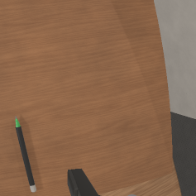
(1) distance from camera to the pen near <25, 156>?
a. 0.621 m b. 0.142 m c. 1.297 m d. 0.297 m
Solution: d
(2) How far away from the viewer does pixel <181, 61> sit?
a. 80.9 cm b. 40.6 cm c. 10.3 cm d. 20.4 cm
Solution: a
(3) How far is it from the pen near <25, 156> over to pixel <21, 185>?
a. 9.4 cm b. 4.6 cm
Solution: b
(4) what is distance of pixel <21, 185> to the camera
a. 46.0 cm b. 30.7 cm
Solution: b
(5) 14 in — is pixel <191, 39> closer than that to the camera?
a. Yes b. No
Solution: b
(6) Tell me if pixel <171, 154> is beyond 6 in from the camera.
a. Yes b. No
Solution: a
